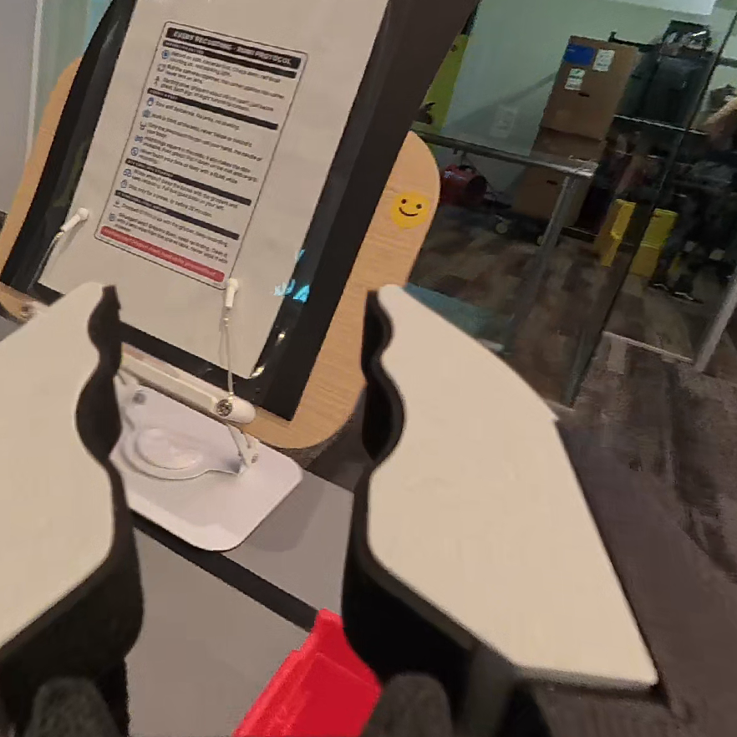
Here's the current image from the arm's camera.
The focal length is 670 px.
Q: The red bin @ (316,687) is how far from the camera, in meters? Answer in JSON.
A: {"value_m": 0.376}
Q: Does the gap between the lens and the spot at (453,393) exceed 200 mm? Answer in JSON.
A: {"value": false}
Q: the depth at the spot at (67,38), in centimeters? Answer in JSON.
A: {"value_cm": 321.1}
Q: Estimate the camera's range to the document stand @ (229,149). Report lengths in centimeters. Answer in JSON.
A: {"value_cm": 47.7}
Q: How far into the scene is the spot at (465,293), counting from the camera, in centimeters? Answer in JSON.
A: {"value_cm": 415.0}
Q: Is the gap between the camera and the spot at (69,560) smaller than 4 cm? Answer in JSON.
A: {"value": false}
